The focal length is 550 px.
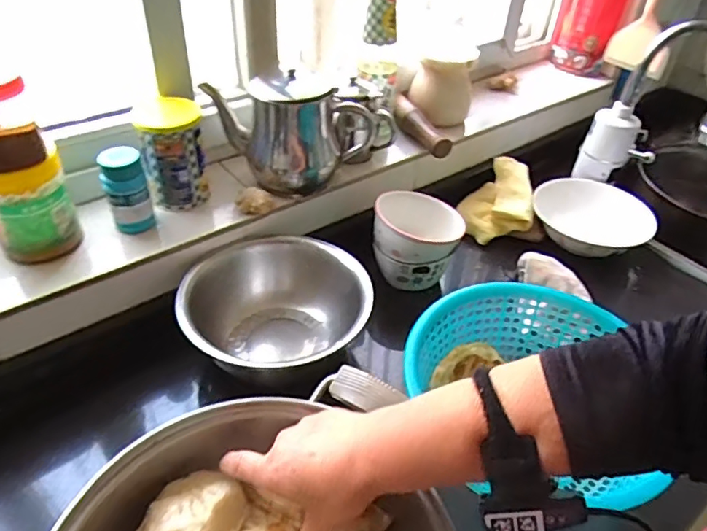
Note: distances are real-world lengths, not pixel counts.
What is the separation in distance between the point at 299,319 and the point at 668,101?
109.4 cm

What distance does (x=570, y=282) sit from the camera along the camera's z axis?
2.404 ft

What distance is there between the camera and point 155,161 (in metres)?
0.63

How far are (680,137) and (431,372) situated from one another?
0.96 metres

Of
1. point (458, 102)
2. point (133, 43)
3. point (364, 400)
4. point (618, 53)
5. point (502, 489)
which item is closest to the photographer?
point (502, 489)

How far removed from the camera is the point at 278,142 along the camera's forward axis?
2.202ft

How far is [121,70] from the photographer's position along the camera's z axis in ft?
2.20

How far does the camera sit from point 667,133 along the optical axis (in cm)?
122.5

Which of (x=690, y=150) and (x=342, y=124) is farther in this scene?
(x=690, y=150)

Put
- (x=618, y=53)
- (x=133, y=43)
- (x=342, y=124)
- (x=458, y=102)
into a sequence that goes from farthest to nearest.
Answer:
1. (x=618, y=53)
2. (x=458, y=102)
3. (x=342, y=124)
4. (x=133, y=43)

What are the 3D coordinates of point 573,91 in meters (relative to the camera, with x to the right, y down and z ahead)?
(0.435, -0.344, 1.079)

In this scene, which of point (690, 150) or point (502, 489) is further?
point (690, 150)

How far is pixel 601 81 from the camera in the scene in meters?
1.07

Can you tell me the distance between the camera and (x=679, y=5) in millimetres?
1050

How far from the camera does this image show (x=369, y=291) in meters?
0.62

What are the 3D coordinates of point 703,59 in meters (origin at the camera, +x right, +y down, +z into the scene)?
(0.722, -0.425, 1.124)

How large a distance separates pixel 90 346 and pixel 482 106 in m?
0.72

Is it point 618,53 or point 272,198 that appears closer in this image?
point 272,198

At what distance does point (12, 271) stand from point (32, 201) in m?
0.13

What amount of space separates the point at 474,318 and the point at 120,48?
53.2 centimetres

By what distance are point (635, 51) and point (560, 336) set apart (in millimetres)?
644

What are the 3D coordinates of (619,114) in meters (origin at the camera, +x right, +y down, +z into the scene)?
(0.424, -0.240, 0.870)

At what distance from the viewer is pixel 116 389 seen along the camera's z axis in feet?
2.48
